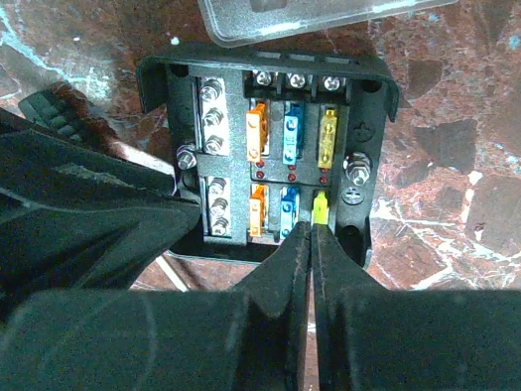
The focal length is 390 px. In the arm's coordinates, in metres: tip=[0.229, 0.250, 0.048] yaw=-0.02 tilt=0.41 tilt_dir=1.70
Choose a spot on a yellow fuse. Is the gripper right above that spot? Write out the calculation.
Yellow fuse: pixel (319, 206)
Spot straight below the gripper: (302, 209)
Offset right in the picture: about 0.007 m
Offset up in the picture: about 0.004 m
Picture right, in the arm's axes = (cos(yaw), sin(yaw)) = (cos(-0.02), sin(-0.02)) = (1.000, -0.020)
Picture up, in the arm's axes = (-sin(yaw), cos(yaw)) = (0.020, 1.000)
Move = offset right * picture right + offset up * picture up = 0.007 * (1.000, -0.020) + 0.004 * (0.020, 1.000) = (0.007, 0.004) m
Target = tip + move = (0.229, 0.250) + (0.007, 0.004) = (0.236, 0.254) m
Distance to move = sqrt(0.007^2 + 0.004^2) = 0.008 m
Lined up (within 0.02 m)? 0.008 < 0.02, so yes
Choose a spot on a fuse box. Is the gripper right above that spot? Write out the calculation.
Fuse box: pixel (283, 169)
Spot straight below the gripper: (302, 209)
Offset right in the picture: about -0.007 m
Offset up in the picture: about 0.018 m
Picture right, in the arm's axes = (cos(yaw), sin(yaw)) = (cos(-0.02), sin(-0.02)) = (1.000, -0.020)
Picture up, in the arm's axes = (-sin(yaw), cos(yaw)) = (0.020, 1.000)
Move = offset right * picture right + offset up * picture up = -0.007 * (1.000, -0.020) + 0.018 * (0.020, 1.000) = (-0.007, 0.018) m
Target = tip + move = (0.229, 0.250) + (-0.007, 0.018) = (0.222, 0.268) m
Distance to move = sqrt((-0.007)^2 + 0.018^2) = 0.019 m
Lined up (within 0.02 m)? 0.019 < 0.02, so yes
